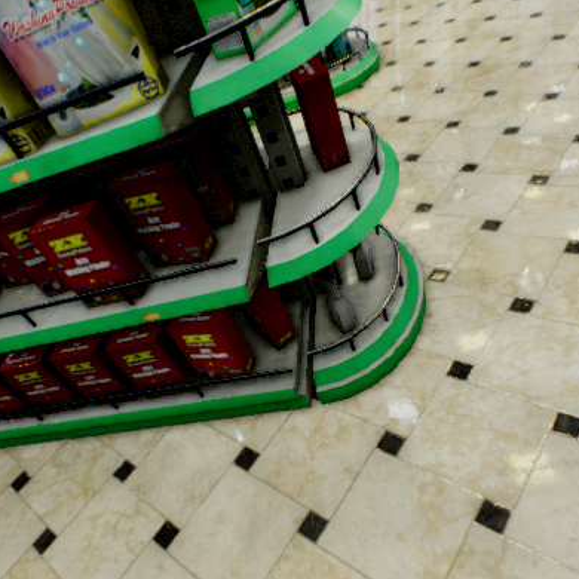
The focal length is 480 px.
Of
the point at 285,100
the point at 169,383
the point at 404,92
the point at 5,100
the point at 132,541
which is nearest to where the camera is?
the point at 5,100

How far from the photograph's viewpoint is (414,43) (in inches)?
197

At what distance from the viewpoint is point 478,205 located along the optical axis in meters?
2.78

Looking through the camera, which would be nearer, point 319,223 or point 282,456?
point 319,223

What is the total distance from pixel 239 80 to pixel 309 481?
55.8 inches

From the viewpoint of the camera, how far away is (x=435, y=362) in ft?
6.75

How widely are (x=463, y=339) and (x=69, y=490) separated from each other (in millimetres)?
1977

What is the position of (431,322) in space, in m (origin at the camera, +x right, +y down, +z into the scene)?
(0.66, 0.17, 2.24)

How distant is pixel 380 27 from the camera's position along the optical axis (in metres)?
5.74

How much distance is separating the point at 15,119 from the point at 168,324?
943 mm

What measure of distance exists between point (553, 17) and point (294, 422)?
4279 mm

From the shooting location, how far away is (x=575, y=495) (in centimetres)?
149

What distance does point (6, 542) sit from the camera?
205 centimetres

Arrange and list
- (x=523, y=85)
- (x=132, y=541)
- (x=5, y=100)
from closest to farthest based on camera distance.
(x=5, y=100) → (x=132, y=541) → (x=523, y=85)

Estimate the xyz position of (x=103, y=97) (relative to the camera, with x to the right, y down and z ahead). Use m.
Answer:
(-0.52, -0.52, 1.37)

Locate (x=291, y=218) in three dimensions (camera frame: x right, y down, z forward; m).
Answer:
(0.01, -0.26, 1.87)

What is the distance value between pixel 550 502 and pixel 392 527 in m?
0.52

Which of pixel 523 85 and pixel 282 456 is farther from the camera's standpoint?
pixel 523 85

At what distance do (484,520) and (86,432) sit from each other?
1.90 metres

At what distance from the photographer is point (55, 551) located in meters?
1.93

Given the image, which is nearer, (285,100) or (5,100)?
(5,100)

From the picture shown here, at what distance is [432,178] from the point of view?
10.3ft

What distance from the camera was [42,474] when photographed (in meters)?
2.30
